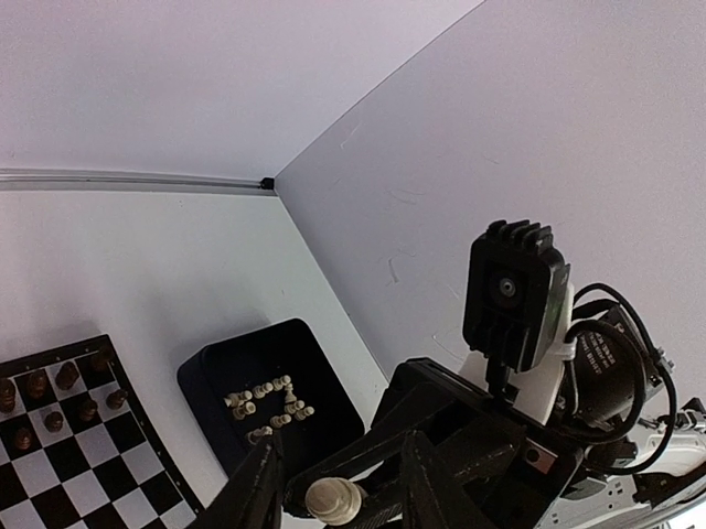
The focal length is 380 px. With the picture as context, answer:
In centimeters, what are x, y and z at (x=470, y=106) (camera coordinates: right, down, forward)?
(22.2, -26.5, 59.3)

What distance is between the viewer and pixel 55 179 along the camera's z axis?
36.7 centimetres

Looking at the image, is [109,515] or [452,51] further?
[452,51]

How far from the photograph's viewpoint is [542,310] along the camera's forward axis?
0.390 ft

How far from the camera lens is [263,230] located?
2.124 feet

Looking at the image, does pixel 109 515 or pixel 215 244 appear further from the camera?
pixel 215 244

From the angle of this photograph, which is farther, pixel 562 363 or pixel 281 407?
pixel 281 407

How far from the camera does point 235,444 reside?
32.5 centimetres

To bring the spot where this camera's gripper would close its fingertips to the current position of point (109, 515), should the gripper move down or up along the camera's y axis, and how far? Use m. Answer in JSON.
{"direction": "down", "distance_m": 0.157}

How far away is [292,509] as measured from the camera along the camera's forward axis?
10.4cm

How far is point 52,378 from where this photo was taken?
245 millimetres

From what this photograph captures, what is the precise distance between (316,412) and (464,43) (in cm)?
65.9

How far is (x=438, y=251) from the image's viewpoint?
25.52 inches

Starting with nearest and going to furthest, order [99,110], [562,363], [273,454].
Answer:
[273,454] < [562,363] < [99,110]

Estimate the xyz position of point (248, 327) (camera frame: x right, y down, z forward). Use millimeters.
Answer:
(-128, 95, 495)

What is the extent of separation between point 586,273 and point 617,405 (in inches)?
17.84

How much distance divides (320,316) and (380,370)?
159 millimetres

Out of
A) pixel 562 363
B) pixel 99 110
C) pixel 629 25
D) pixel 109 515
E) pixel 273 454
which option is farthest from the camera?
pixel 629 25

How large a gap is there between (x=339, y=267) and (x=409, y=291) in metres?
0.15

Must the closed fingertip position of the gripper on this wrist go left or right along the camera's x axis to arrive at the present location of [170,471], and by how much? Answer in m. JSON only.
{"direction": "left", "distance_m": 0.159}

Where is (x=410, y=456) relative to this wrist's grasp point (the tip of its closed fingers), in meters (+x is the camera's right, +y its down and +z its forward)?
(0.016, -0.005, -0.013)

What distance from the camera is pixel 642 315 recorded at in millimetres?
485

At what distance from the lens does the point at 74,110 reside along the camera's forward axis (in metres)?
0.33

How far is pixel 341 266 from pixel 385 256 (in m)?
0.09

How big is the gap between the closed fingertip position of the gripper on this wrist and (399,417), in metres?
0.05

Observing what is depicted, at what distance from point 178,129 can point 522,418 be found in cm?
52.8

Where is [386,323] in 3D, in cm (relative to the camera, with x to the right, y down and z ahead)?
(8.3, 12.4, 70.5)
